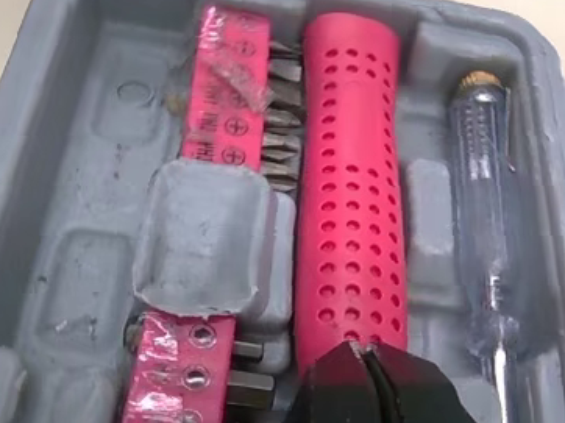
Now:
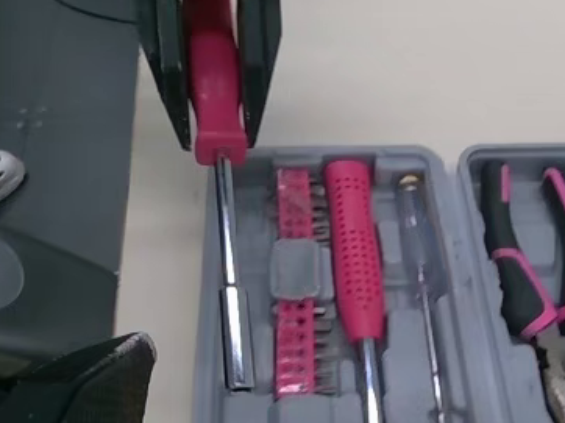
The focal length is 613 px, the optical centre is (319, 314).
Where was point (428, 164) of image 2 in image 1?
[527, 55]
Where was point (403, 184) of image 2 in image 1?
[469, 89]
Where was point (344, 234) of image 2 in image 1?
[331, 173]
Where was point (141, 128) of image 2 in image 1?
out of view
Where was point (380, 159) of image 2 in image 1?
[427, 27]
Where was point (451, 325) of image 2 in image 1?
out of view
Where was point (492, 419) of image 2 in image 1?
out of view
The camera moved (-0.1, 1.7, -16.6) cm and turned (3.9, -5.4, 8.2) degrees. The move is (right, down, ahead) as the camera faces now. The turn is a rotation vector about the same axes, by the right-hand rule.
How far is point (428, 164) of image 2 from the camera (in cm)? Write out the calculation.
In image 1: (527, 55)
Lens distortion: small
Corrected for the turn = (527, 55) rotated by (-3.9, 5.4, -8.2) degrees = (550, 64)
Disparity in x = 550 − 428 = 122 px
Pixels from centre = 550 − 319 = 231 px
Depth = (focal length × move right − pixels from centre × move ahead) ÷ disparity = (613 × (-0.1) − 231 × (-16.6)) ÷ 122 = (-61.3 − (-3834.6)) ÷ 122 = 3773.3 ÷ 122 = 30.9 cm
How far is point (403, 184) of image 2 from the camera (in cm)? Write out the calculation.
In image 1: (469, 89)
Lens distortion: small
Corrected for the turn = (469, 89) rotated by (-3.9, 5.4, -8.2) degrees = (496, 107)
Disparity in x = 496 − 403 = 93 px
Pixels from centre = 496 − 319 = 177 px
Depth = (focal length × move right − pixels from centre × move ahead) ÷ disparity = (613 × (-0.1) − 177 × (-16.6)) ÷ 93 = (-61.3 − (-2938.2)) ÷ 93 = 2876.9 ÷ 93 = 30.9 cm
